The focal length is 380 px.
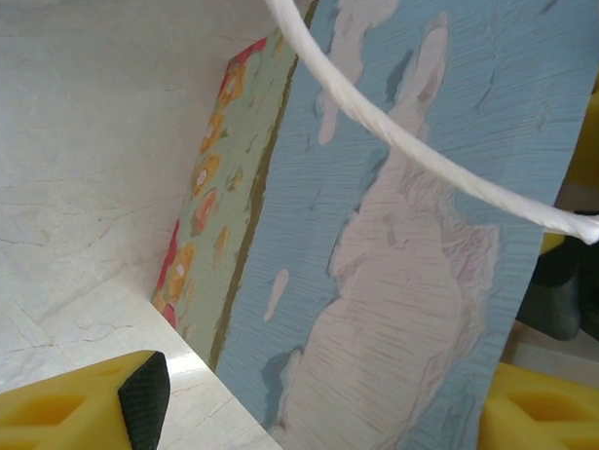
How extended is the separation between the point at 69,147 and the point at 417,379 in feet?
0.864

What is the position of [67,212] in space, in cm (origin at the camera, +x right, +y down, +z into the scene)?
(-15.6, -0.8, 25.3)

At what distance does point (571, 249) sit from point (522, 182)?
0.150 ft

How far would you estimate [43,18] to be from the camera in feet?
0.785

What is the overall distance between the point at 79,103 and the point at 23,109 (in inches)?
1.27

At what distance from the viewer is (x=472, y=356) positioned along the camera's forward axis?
0.229 ft

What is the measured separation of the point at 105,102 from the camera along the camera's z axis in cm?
26.3

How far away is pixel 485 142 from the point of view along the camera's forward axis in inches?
3.14

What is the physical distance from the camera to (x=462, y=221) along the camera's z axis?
78 millimetres

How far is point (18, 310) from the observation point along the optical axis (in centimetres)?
23.9

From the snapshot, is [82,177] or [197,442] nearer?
[82,177]

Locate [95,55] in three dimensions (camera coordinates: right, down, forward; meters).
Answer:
(-0.140, -0.117, 0.258)

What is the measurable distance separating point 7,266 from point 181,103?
0.163m

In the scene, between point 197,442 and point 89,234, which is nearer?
point 89,234

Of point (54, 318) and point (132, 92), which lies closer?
point (54, 318)

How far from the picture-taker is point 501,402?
0.214 ft

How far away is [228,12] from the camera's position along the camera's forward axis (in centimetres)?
31.4
